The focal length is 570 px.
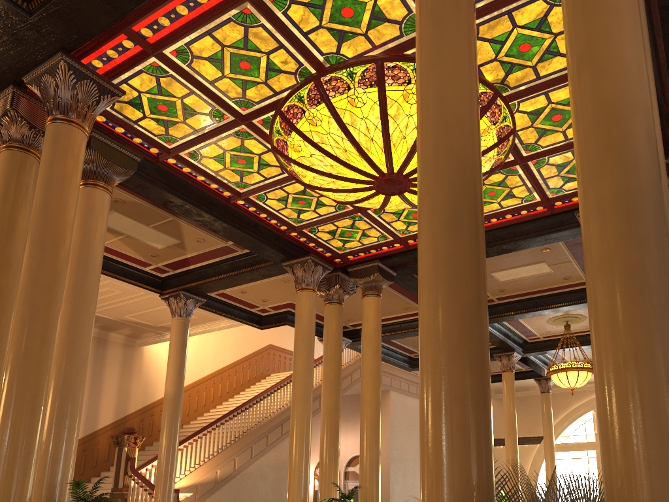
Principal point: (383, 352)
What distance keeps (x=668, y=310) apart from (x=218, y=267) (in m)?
9.52

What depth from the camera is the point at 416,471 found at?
22.0 m

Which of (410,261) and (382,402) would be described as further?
(382,402)

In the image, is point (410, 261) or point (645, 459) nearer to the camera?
point (645, 459)

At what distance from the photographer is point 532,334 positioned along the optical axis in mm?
15666

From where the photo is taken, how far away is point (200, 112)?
21.3 feet

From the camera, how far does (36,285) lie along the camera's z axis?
491cm

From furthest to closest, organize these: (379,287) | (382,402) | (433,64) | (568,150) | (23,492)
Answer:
1. (382,402)
2. (379,287)
3. (568,150)
4. (23,492)
5. (433,64)

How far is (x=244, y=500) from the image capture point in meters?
14.0

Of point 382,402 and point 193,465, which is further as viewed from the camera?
point 382,402

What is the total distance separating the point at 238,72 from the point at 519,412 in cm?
2115

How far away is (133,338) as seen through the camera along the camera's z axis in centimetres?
1613

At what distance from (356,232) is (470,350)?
7.11 m

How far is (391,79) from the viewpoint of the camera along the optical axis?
570cm

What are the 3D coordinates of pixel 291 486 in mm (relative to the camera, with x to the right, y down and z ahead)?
(-1356, 2111, 8927)

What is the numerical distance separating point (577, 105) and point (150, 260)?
9.49 m

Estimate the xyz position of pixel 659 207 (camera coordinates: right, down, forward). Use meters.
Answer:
(1.18, -0.61, 2.40)

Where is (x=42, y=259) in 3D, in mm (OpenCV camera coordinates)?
(-2964, -809, 4976)

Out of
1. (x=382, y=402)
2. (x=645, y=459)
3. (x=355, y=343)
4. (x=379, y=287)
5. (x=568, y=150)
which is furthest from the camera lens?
(x=382, y=402)

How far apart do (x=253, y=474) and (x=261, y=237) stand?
24.1 feet

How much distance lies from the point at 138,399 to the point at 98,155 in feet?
36.2

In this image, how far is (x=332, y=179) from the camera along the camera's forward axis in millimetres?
6995

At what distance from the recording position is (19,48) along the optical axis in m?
5.17
